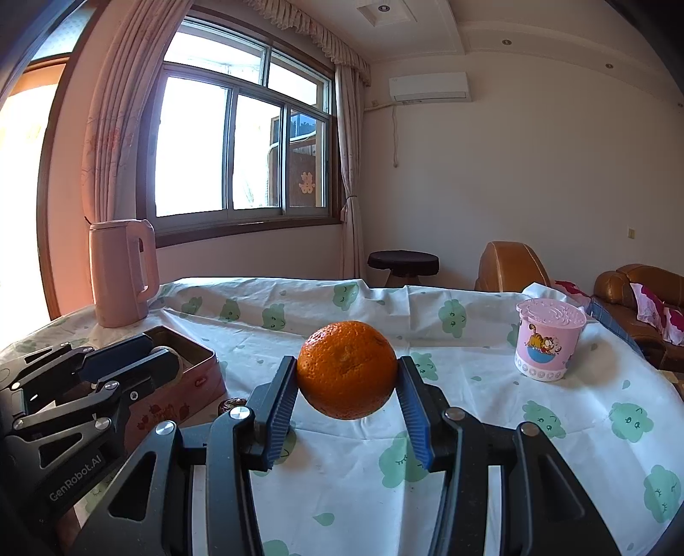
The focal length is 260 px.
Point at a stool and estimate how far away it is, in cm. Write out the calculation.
Pixel: (403, 261)
Opposite edges: (378, 269), (439, 267)
Size in pixels = √((439 - 378)² + (269 - 267)²) = 61 px
Actual size ≈ 49.3 cm
Depth = focal length · actual size / size in pixels = 260 · 49.3 / 61 = 210.1 cm
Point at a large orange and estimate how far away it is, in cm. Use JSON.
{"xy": [346, 370], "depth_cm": 10.0}
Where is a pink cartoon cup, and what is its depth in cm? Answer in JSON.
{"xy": [549, 342], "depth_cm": 23.6}
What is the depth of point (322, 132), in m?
2.099
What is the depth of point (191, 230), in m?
1.188
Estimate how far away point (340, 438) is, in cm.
20.4
